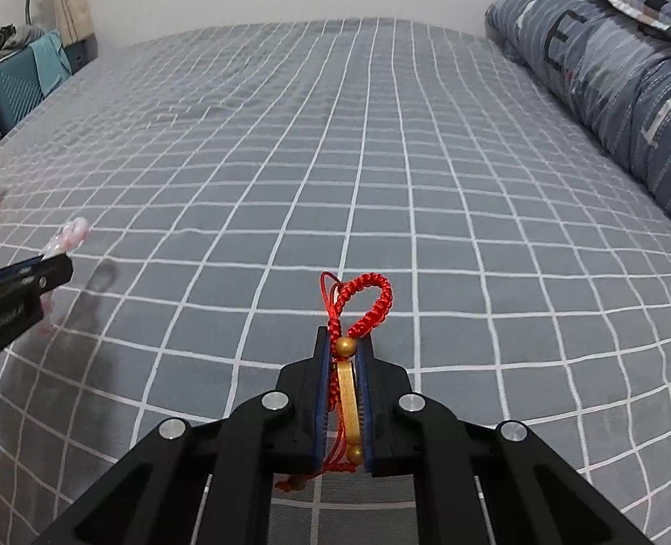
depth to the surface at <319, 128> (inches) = 15.8
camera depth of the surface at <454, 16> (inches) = 28.6
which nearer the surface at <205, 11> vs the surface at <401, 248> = surface at <401, 248>
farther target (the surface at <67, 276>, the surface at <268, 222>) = surface at <268, 222>
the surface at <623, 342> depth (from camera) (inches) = 6.5
